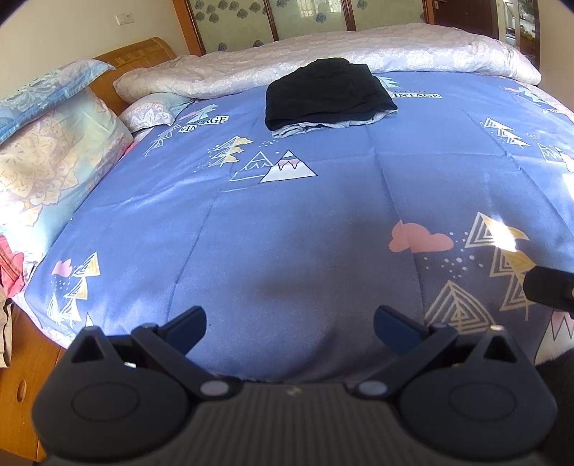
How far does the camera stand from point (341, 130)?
46.0 centimetres

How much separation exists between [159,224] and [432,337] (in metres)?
0.387

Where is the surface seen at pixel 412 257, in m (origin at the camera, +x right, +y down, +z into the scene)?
(0.113, 0.008, 0.239)

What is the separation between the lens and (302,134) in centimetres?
48.1

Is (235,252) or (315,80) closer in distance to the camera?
(235,252)

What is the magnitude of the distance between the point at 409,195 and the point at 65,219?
682 millimetres

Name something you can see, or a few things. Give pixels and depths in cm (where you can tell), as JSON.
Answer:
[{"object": "rolled pale quilt", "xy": [323, 53]}, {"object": "bed", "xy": [287, 233], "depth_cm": 30.2}, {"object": "lighter grey garment", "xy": [305, 128], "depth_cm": 49.1}]

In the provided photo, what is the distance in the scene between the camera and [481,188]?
0.289 metres

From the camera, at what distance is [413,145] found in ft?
1.261

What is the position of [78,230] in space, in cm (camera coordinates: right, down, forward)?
(-44.4, -3.7, 43.8)

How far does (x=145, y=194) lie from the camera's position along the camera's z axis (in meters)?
0.458

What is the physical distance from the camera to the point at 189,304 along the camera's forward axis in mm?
258

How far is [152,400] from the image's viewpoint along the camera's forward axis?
0.052 m

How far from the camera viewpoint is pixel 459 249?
23.4cm

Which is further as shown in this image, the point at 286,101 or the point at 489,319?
the point at 286,101

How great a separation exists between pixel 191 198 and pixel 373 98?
0.368m

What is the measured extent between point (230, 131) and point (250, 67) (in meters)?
0.488

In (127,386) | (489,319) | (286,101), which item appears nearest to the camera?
(127,386)
